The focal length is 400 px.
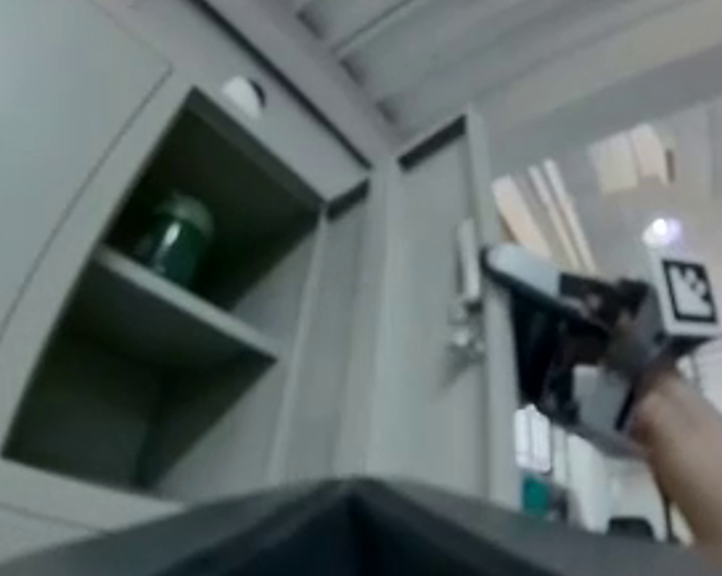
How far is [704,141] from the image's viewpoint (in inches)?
154.94

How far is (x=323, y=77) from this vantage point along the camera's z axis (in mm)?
1344

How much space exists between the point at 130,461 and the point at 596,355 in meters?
0.699

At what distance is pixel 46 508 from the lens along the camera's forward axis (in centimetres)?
21.0

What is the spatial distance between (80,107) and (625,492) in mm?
7552

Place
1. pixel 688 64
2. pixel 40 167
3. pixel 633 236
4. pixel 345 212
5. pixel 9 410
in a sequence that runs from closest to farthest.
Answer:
pixel 9 410
pixel 40 167
pixel 345 212
pixel 688 64
pixel 633 236

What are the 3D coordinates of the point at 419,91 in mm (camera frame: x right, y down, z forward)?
(248, -825, 1562)

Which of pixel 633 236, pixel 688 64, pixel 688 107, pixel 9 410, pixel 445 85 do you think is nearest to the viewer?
pixel 9 410

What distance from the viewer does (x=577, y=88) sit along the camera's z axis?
1.233m

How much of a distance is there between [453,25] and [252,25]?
724 millimetres

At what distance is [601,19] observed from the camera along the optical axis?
46.80 inches

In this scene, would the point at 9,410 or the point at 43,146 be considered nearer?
the point at 9,410

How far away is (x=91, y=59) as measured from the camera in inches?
12.40

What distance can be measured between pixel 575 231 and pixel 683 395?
591.0 cm

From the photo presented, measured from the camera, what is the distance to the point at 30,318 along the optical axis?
237 millimetres

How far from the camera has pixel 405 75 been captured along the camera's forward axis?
1500mm

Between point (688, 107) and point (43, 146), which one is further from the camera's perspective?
point (688, 107)

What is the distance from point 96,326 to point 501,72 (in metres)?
1.613

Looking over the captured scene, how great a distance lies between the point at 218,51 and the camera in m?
1.136

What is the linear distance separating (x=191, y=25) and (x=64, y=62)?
1020 mm

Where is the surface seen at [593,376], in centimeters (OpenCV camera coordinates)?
(16.6, 6.3, 26.0)

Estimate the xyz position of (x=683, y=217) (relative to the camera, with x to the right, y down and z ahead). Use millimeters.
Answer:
(4895, -1051, 5101)

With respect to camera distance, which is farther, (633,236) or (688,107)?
(633,236)
